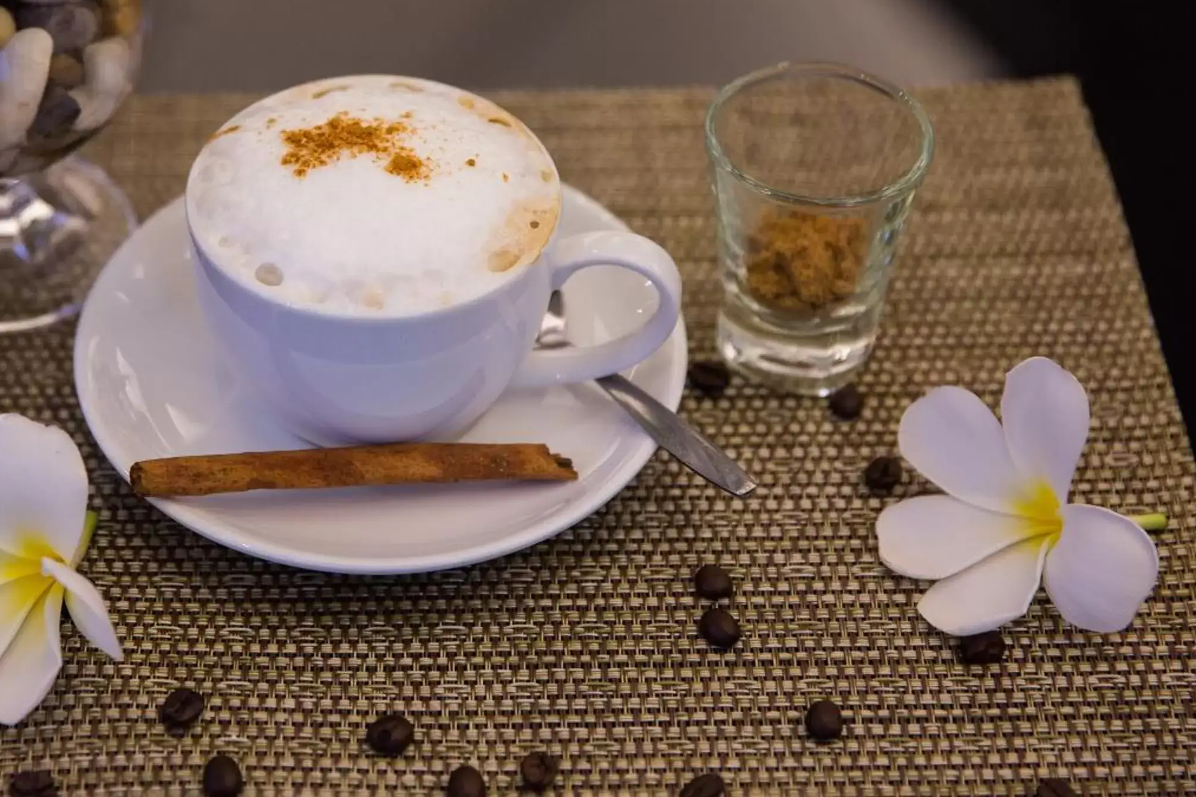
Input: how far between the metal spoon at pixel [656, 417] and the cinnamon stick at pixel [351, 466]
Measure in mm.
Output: 76 mm.
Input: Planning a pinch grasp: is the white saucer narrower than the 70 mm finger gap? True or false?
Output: False.
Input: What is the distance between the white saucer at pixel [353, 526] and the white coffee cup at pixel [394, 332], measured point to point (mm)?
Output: 54 mm.
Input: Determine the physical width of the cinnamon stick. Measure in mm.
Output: 9 mm.
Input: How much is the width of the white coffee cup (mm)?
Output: 85 mm.
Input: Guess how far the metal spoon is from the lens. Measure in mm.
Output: 620 mm.
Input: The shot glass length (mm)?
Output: 84 mm.
